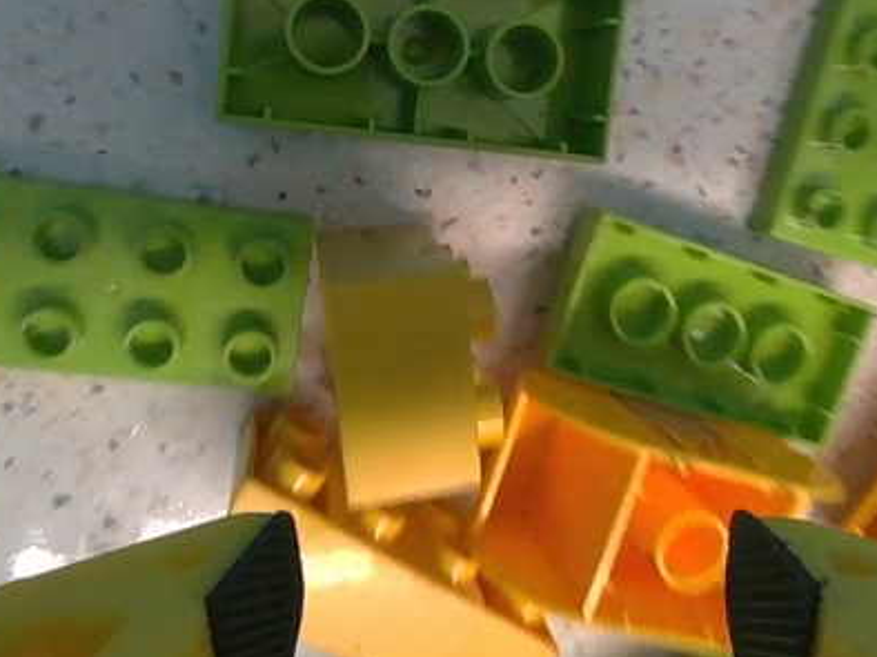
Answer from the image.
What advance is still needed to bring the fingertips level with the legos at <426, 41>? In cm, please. About 7.7 centimeters, forward only.
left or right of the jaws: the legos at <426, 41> Left, no doubt.
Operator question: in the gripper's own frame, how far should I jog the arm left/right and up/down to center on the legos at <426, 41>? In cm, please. It's 1.6 centimeters left and 3.7 centimeters up in the gripper's frame.
